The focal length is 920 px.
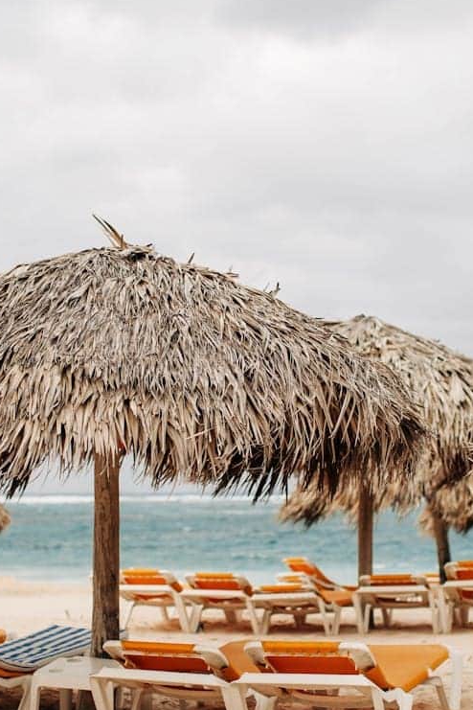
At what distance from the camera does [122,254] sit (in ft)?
18.0

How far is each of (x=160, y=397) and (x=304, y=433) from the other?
80 centimetres

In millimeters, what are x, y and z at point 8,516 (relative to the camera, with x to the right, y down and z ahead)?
(-4074, 2887, 16423)

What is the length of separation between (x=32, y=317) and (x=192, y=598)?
17.4ft

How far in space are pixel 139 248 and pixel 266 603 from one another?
490 cm

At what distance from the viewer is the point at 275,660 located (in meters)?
4.33

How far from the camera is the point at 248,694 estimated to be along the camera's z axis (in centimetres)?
542

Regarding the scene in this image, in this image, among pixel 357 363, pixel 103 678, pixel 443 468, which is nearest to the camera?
pixel 103 678

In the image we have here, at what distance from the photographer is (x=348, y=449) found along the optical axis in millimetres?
5634

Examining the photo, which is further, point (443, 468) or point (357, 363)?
point (443, 468)

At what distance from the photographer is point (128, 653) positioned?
4550mm

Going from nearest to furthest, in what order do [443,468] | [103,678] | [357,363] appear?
1. [103,678]
2. [357,363]
3. [443,468]

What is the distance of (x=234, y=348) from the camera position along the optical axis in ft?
16.4

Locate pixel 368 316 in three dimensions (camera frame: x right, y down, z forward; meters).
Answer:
(1.54, -0.45, 10.82)

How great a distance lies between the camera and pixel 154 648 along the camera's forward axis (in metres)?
4.47

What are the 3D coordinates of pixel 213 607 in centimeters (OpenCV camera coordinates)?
(-24, 264, 965)

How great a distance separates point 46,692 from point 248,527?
138 ft

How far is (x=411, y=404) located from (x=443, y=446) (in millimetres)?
3783

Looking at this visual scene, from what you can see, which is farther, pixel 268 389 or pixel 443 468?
pixel 443 468

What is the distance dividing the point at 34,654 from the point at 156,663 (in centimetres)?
105

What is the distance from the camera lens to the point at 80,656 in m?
5.24

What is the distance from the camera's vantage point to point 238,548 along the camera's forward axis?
1572 inches
